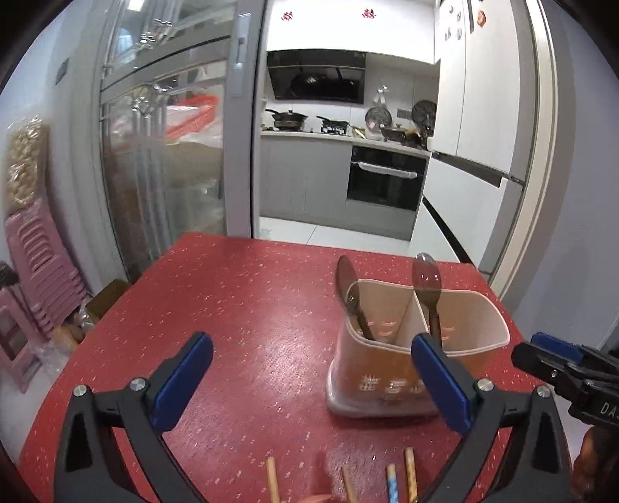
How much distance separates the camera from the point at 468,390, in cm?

6

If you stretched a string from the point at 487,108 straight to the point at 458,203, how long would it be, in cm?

39

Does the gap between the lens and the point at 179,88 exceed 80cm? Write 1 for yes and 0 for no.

0

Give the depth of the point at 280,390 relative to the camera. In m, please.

0.25

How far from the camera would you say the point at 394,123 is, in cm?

192

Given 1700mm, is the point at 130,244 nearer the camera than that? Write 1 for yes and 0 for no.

1

